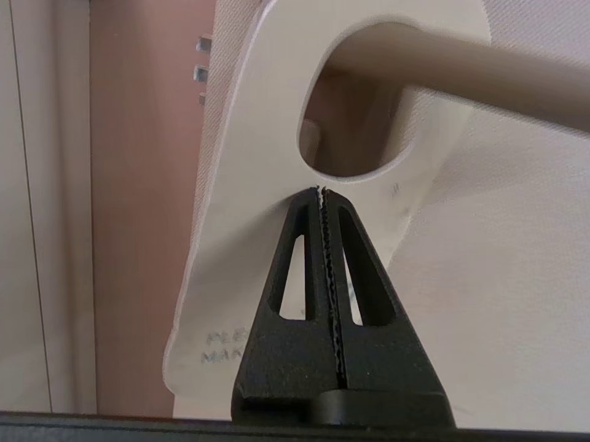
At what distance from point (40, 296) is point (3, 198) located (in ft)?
0.56

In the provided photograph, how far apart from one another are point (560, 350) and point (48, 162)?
0.59m

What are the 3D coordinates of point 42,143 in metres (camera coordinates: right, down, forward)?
(-0.335, -0.102, 0.511)

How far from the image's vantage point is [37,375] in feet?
2.04

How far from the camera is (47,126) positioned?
50.7cm

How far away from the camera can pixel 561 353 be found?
0.20 metres

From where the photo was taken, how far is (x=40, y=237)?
21.76 inches

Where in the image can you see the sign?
(255, 153)

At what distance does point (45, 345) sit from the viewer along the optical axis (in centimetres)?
61.7

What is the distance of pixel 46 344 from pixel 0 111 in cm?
37.0

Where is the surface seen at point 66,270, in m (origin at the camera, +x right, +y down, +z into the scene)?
(-0.361, 0.077, 0.607)

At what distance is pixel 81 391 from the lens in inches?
28.33

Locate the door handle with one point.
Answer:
(501, 80)

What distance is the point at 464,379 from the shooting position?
0.746ft

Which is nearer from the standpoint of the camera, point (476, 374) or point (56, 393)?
point (476, 374)

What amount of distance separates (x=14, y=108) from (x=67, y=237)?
0.675 ft

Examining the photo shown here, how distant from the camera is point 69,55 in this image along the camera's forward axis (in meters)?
0.50

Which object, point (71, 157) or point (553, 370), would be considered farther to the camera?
point (71, 157)

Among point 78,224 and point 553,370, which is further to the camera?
point 78,224
